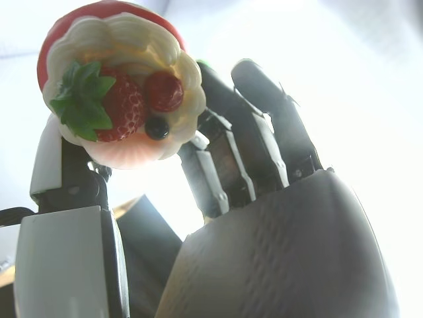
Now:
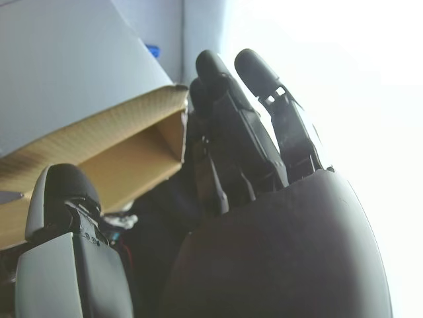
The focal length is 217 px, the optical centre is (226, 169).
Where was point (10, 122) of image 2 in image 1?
out of view
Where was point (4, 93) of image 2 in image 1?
out of view
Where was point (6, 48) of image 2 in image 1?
out of view
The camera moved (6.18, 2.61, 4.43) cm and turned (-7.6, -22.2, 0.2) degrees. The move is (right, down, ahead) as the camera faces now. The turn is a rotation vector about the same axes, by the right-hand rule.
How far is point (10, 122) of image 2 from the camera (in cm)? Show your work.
In image 1: out of view, so can't triangulate
Depth: about 16.6 cm
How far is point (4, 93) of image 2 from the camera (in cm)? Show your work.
In image 1: out of view, so can't triangulate
Depth: about 17.1 cm
